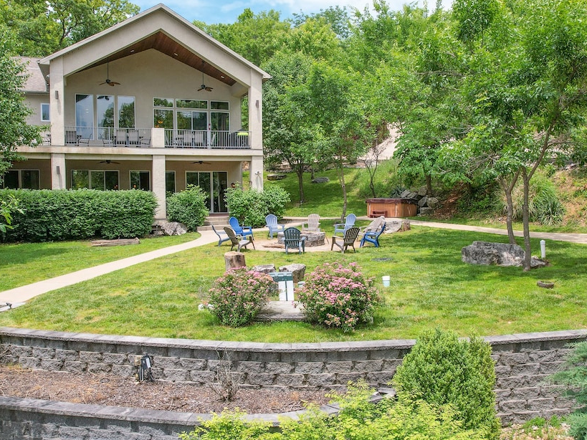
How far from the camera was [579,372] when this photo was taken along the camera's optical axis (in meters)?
4.31

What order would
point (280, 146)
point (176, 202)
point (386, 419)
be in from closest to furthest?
point (386, 419) < point (176, 202) < point (280, 146)

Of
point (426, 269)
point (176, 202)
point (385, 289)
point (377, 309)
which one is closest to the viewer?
point (377, 309)

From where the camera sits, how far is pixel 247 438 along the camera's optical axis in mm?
4030

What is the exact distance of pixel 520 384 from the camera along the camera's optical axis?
6119 millimetres

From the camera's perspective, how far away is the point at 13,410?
553 cm

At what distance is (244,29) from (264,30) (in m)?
1.83

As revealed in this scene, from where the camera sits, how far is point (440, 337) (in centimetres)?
531

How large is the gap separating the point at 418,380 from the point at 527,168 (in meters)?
7.02

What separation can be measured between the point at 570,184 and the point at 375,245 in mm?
9397

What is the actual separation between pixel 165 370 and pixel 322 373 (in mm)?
2028

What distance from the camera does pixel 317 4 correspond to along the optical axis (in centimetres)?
5632

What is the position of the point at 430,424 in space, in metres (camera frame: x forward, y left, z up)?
(4.02, -1.12, -1.67)

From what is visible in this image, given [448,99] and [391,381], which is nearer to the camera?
[391,381]

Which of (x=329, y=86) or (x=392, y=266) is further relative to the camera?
(x=329, y=86)

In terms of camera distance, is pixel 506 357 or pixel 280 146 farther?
pixel 280 146

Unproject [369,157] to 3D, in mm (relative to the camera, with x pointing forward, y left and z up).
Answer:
(34408, -5295, 4360)

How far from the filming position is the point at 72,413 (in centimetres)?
531

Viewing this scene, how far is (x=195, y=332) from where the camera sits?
7.08m

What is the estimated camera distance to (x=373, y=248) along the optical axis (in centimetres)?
1425

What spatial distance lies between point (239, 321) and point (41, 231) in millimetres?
12098

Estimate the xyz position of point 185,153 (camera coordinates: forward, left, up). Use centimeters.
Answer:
(2085, 450, 276)

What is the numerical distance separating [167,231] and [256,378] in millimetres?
13098
